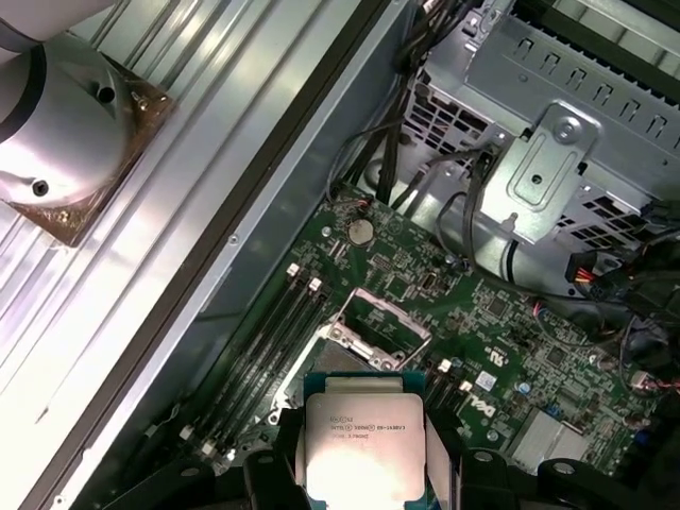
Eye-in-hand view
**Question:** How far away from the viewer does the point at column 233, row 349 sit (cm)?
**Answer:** ~33.3 centimetres.

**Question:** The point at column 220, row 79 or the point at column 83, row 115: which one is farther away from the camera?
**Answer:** The point at column 220, row 79.

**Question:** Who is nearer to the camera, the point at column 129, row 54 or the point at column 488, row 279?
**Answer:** The point at column 488, row 279.

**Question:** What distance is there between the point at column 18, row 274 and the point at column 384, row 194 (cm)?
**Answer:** ~32.0 centimetres.

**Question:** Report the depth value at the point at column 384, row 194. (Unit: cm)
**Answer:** ~35.2 centimetres.

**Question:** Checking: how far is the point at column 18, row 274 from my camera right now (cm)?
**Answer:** ~35.7 centimetres.

